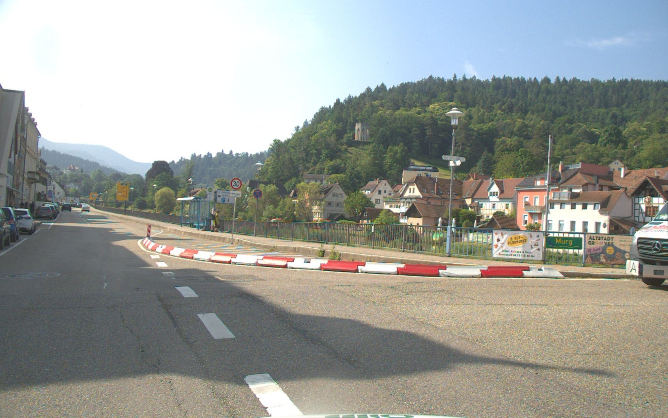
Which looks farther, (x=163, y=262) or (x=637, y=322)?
(x=163, y=262)

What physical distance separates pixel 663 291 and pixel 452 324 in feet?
20.1

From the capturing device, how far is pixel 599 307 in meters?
8.79

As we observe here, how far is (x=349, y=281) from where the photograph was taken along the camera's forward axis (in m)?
11.9

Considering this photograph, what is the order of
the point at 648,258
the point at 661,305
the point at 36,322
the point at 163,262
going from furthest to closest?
the point at 163,262, the point at 648,258, the point at 661,305, the point at 36,322

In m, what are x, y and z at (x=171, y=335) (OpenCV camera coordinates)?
(-1.94, 1.43, 6.46)

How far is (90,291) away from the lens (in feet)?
31.5

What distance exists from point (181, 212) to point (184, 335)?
4684cm

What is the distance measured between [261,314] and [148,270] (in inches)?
267

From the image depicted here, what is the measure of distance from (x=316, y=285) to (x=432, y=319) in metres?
3.71

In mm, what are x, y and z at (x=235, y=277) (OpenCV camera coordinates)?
(-2275, 1493, 12255)

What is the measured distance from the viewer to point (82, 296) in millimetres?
8988

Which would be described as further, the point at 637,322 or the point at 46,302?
the point at 46,302

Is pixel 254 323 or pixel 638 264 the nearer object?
pixel 254 323

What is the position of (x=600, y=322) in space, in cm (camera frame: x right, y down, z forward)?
(357, 151, 768)

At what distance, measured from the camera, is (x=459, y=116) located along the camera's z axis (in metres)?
17.5

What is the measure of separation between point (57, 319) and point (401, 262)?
846 centimetres

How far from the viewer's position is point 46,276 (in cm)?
1153

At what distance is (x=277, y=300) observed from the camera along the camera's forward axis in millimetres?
9052

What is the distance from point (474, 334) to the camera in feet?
22.2

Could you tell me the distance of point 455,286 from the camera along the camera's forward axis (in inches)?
442

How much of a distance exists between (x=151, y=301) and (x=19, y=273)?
5126 mm

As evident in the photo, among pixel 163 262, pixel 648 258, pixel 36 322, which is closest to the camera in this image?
pixel 36 322
